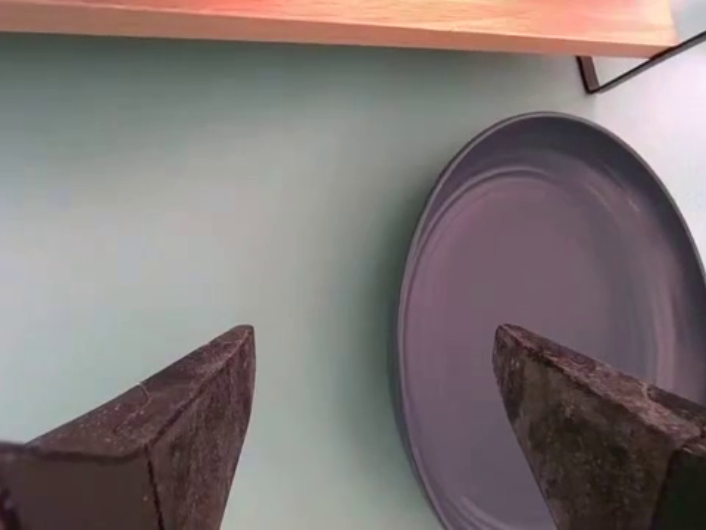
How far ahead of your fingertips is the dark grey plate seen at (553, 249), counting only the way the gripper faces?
roughly 4.5 in
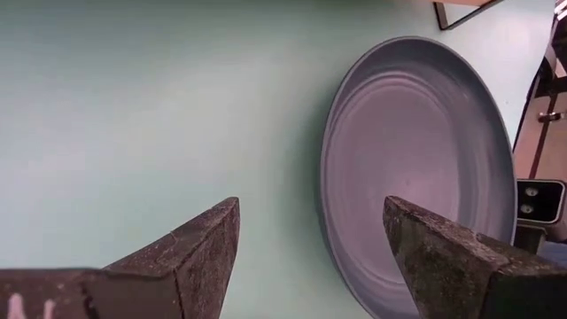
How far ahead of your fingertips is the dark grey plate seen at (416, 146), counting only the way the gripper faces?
roughly 4.3 in
